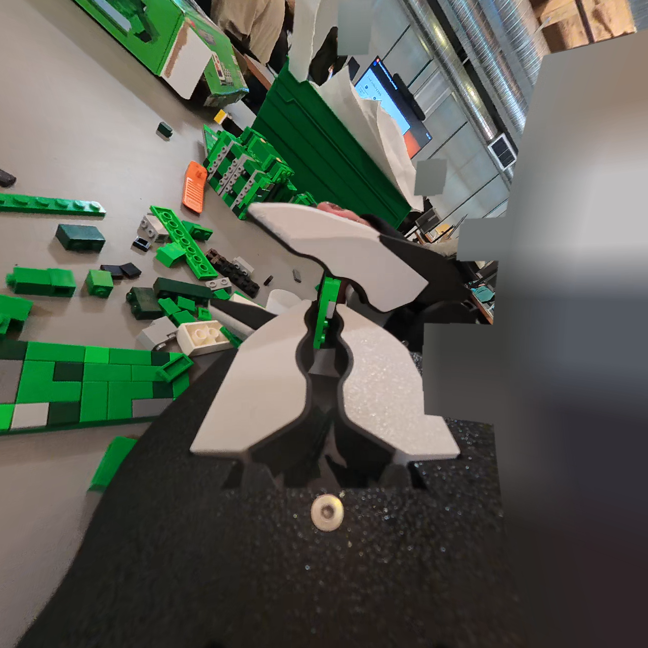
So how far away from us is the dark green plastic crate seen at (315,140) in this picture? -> Its depth is about 16.2 in.
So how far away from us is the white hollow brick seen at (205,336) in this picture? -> Its depth is about 5.9 in.
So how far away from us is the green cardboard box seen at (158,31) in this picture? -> Its depth is about 12.4 in.
